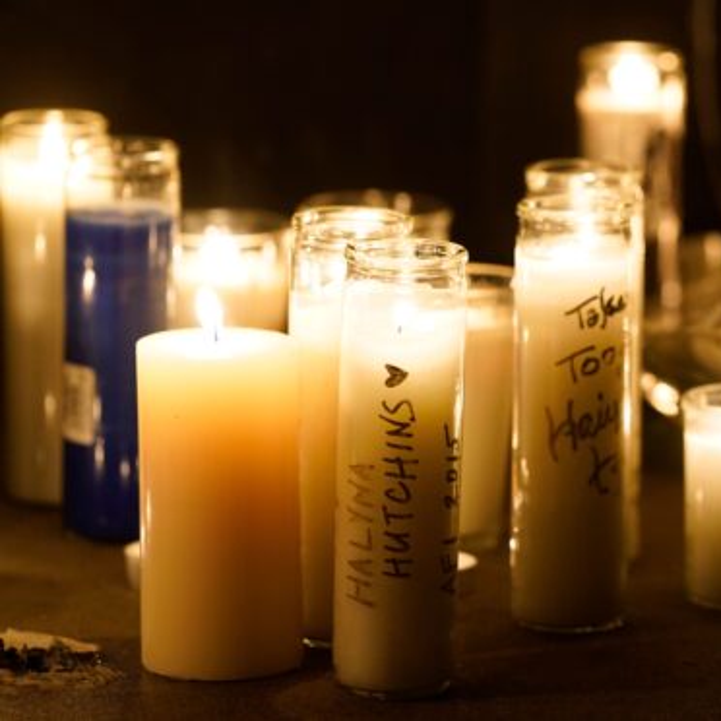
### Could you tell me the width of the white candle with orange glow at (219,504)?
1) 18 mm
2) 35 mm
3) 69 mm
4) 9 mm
3

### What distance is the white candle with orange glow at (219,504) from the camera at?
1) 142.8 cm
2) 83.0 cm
1

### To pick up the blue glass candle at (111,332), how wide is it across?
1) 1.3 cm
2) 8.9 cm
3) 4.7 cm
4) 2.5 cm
3

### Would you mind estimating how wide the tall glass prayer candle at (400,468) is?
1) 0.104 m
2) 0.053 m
2

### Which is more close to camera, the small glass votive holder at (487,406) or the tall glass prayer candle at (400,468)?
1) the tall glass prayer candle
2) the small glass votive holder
1

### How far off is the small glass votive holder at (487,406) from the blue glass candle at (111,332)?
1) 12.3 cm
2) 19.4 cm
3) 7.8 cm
2

